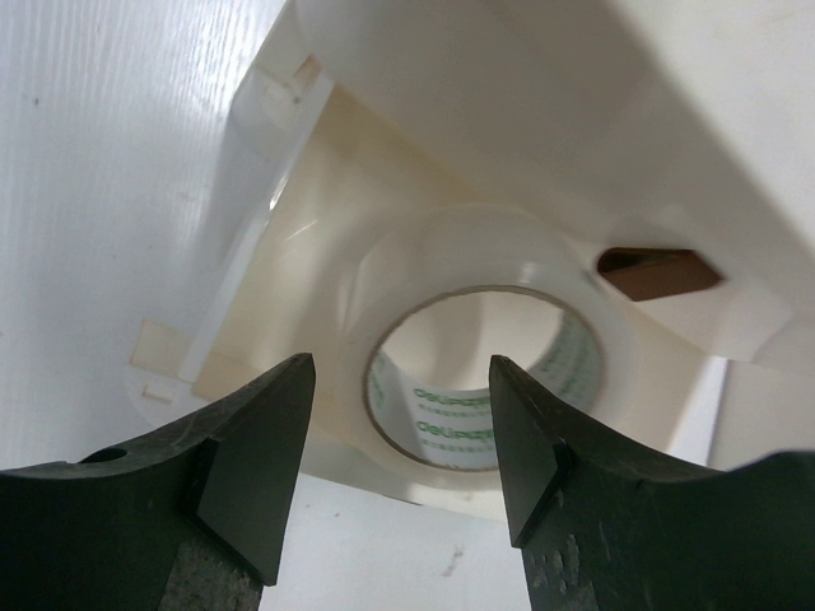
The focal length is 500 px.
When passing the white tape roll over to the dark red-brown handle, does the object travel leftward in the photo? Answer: no
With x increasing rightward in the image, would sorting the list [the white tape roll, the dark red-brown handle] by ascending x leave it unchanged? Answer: yes
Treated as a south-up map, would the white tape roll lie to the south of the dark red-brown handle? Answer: no
